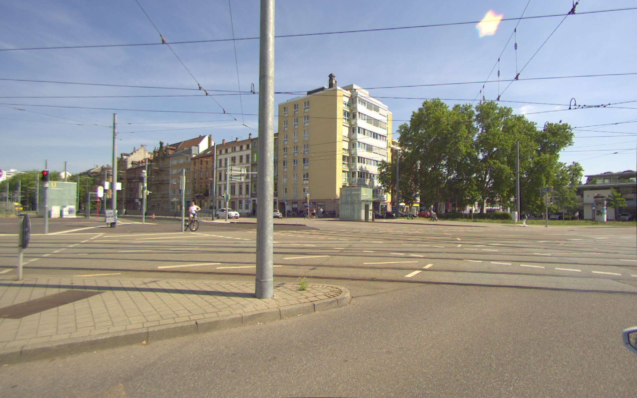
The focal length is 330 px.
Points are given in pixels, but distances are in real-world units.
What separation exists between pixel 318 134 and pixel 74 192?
125ft

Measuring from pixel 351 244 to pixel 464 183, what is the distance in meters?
48.1

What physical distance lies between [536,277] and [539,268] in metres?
1.15

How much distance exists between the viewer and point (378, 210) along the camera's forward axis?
70.5 meters

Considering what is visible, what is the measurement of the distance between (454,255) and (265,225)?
708 cm

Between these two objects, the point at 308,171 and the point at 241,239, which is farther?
the point at 308,171

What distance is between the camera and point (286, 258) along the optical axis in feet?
29.1

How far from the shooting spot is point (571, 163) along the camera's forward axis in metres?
57.2

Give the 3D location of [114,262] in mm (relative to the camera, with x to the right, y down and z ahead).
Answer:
(-4978, 1410, 7864)

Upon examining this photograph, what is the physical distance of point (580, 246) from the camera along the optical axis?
41.1ft

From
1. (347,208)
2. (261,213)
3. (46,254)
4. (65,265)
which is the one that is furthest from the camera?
(347,208)

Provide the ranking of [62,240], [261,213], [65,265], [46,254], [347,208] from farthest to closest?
[347,208] → [62,240] → [46,254] → [65,265] → [261,213]

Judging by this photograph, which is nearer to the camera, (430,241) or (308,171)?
(430,241)

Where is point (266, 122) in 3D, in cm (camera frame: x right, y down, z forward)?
(-78, -110, 471)

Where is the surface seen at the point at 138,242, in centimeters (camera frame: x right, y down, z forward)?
(-672, 146, 1205)

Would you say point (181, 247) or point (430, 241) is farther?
point (430, 241)

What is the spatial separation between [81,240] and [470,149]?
51.0 m

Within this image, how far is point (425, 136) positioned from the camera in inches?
2191

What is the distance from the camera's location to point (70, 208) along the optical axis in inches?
1553

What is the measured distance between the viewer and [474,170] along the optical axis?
54.1 m

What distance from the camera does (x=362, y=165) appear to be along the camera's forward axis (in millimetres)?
63893

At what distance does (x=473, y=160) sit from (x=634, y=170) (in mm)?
41669

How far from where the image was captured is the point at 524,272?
724cm
